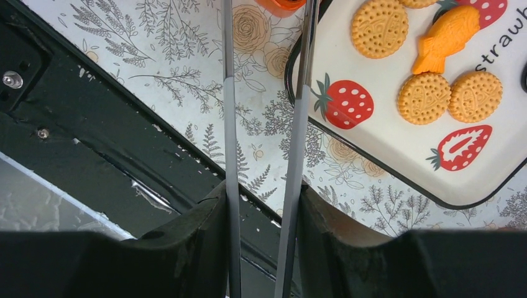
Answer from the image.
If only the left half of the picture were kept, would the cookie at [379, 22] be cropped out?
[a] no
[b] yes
[b] yes
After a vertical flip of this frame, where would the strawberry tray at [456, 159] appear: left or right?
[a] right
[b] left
[a] right
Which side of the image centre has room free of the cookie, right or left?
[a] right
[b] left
[b] left
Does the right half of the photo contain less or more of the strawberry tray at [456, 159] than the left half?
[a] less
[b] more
[b] more
